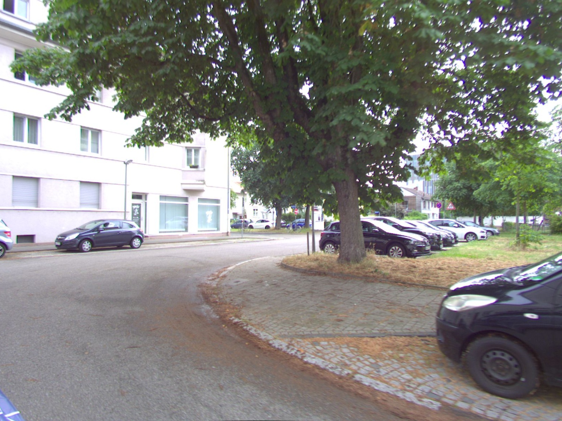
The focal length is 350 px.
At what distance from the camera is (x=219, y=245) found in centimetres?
2074

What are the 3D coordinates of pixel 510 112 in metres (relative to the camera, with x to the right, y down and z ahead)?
(6.00, -2.51, 9.54)

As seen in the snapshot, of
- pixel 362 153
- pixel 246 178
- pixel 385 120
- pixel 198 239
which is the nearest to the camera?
pixel 385 120

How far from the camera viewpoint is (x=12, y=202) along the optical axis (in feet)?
52.7

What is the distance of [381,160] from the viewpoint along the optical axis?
29.0ft

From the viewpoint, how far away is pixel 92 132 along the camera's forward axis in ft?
63.9

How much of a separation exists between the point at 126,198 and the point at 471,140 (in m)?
17.0

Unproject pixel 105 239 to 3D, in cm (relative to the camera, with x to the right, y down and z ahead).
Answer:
(-815, 133, 1581)

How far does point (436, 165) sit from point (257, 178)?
2528 cm

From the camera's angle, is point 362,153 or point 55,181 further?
point 55,181

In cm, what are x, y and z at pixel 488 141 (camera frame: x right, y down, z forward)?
(593, -192, 1042)

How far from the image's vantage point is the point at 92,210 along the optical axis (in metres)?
19.2

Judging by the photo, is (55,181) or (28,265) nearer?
(28,265)

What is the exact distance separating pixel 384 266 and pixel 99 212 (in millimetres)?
17000

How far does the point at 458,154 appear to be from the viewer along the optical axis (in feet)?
31.2

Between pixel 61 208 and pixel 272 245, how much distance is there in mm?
11465

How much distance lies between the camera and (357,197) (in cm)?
924

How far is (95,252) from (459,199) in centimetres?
3288

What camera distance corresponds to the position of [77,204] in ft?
60.7

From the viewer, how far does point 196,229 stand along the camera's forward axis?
25316 mm

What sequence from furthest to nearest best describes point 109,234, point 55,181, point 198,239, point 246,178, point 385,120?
point 246,178
point 198,239
point 55,181
point 109,234
point 385,120

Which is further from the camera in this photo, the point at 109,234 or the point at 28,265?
the point at 109,234

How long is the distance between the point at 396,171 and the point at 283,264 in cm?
407
